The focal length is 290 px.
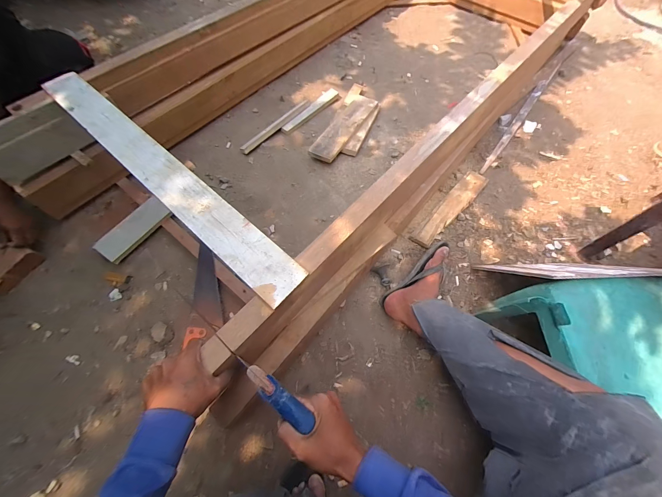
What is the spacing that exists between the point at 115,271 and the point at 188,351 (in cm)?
51.9

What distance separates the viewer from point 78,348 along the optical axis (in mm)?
715

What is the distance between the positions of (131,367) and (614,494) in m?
0.90

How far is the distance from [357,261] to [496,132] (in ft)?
2.72

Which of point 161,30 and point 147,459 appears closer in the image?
point 147,459

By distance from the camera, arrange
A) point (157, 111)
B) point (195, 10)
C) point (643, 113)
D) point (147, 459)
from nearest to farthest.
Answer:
point (147, 459) < point (157, 111) < point (643, 113) < point (195, 10)

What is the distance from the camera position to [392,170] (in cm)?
64.8

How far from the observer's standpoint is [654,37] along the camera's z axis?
51.85 inches

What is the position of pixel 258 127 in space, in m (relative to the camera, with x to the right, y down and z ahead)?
(-0.269, -0.450, 1.077)

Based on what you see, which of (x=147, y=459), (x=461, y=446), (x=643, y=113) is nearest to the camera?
(x=147, y=459)

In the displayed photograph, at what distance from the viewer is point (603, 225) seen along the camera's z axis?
2.986 ft

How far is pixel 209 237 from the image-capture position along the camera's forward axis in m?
0.55

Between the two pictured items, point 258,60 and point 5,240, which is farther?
point 258,60

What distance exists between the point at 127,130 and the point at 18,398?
0.65m

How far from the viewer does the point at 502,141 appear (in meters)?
1.07

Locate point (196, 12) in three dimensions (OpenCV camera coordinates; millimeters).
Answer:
(-605, -1058, 1295)

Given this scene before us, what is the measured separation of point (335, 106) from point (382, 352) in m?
0.92

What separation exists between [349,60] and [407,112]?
1.176ft

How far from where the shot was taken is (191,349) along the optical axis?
0.45 m

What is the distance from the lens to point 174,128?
91.2 cm

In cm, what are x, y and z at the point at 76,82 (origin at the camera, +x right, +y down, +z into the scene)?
(-62.0, -40.4, 70.3)

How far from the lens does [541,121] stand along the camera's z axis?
1.11m

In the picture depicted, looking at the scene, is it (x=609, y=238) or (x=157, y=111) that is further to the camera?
(x=157, y=111)
